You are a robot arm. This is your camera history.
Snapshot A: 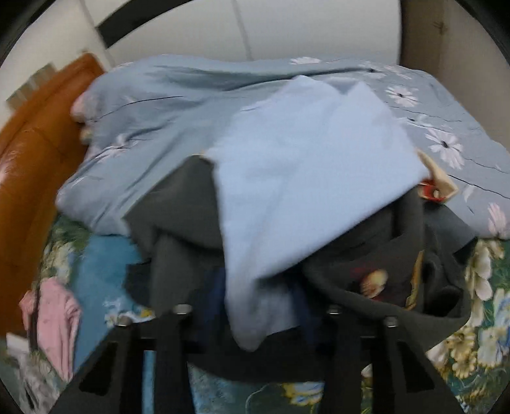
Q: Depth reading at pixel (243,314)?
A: 3.5 inches
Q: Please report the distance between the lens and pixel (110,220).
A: 17.5 inches
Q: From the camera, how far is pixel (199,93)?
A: 26.1 inches
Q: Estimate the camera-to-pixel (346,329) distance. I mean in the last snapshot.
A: 2.2 inches
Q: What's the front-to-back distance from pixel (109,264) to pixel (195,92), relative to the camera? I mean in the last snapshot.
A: 8.4 inches
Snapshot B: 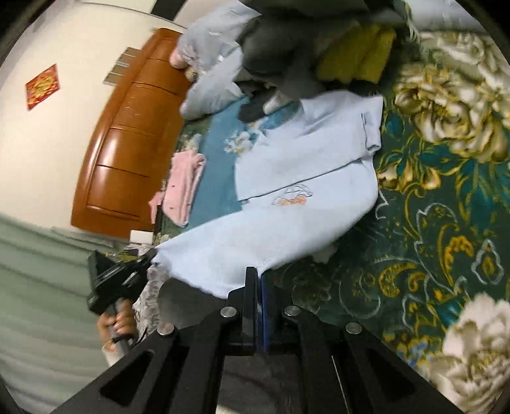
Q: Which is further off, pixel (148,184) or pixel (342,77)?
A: pixel (148,184)
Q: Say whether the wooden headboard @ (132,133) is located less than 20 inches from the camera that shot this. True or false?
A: false
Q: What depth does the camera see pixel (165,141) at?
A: 47.9 inches
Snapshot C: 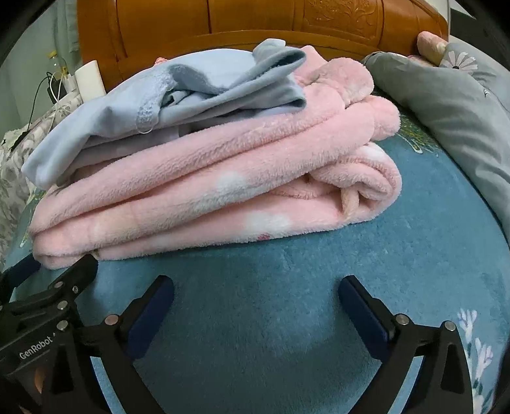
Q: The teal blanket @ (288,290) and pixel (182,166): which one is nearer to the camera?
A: pixel (182,166)
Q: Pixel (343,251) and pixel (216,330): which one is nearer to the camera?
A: pixel (216,330)
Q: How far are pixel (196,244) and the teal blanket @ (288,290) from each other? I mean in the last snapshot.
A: 2.0 inches
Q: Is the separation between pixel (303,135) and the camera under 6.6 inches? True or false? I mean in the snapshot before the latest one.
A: false
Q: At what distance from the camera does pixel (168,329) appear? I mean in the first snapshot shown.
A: 2.3 inches
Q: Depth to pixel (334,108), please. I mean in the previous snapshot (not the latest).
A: 12.7 inches
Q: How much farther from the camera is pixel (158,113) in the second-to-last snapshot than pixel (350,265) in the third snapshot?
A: 41.8 inches
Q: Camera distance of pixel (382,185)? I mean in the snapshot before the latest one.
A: 9.7 inches
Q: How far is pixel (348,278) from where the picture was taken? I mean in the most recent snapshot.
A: 3.4 inches
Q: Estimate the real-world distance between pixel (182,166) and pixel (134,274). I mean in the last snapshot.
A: 3.0 inches
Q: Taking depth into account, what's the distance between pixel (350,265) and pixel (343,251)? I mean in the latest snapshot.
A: 0.3 inches
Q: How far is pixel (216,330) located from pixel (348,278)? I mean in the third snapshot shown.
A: 2.7 inches
